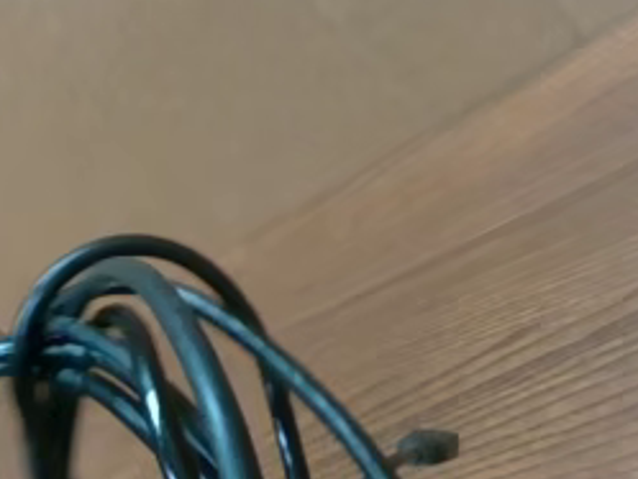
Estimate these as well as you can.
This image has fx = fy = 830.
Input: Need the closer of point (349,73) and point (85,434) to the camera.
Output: Point (349,73)
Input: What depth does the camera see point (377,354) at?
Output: 0.534 meters
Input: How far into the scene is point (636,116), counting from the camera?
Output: 0.504 meters
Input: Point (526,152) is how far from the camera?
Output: 0.565 meters
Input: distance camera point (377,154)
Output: 0.720 meters
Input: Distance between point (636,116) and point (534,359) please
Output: 0.173 meters
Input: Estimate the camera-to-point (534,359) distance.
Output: 0.430 meters
